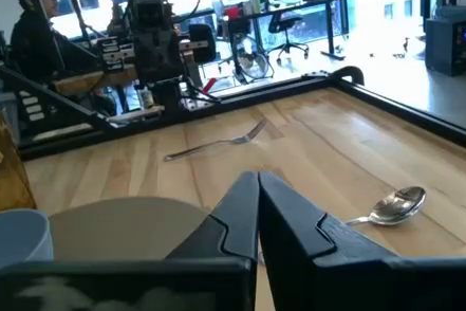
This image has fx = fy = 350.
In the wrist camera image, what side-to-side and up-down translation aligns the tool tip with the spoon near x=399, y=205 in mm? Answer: 155 mm to the right and 131 mm down, roughly.
